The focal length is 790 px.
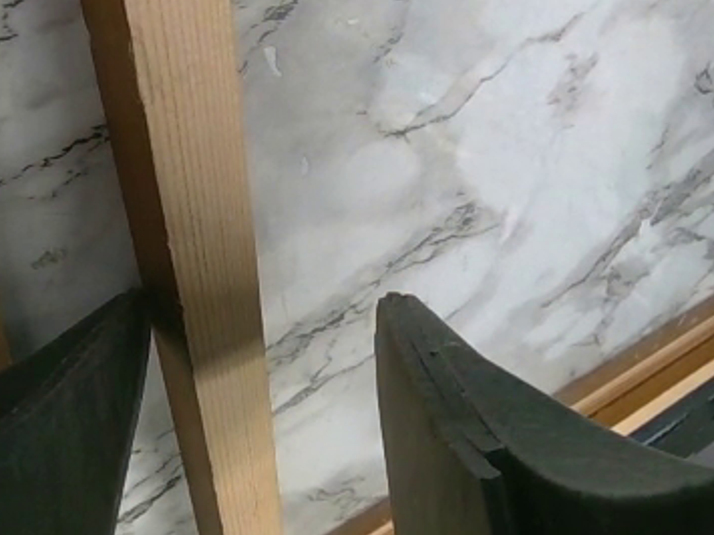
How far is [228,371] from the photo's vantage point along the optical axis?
0.15 m

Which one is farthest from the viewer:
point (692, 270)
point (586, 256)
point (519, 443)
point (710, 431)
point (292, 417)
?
point (710, 431)

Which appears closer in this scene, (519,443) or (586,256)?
(519,443)

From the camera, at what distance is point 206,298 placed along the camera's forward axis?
0.14 meters

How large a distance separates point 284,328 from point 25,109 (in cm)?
8.4

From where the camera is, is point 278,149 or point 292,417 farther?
point 292,417

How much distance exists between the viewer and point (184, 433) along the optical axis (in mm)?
172

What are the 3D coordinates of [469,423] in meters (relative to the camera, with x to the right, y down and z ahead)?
(0.012, 0.017, 0.087)

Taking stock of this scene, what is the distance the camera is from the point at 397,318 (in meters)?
0.13

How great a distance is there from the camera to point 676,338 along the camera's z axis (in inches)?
12.87

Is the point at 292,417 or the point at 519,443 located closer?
the point at 519,443

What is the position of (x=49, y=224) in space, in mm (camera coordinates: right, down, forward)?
(-51, -7, 127)

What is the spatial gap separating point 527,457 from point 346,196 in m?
0.10

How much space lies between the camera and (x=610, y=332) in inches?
11.54

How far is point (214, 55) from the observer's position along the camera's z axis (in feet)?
0.36

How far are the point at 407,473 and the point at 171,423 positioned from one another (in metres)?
0.08

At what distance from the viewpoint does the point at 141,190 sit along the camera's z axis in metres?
0.12

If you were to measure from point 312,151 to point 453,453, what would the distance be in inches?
3.35

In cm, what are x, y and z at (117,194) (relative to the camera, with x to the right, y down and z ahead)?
(-4.1, -1.3, 13.2)

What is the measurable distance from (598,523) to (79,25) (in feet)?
0.32

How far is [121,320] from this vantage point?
125mm

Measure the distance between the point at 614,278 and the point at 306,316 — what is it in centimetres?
12.9

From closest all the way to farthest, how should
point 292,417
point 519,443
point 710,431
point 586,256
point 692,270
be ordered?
point 519,443, point 292,417, point 586,256, point 692,270, point 710,431
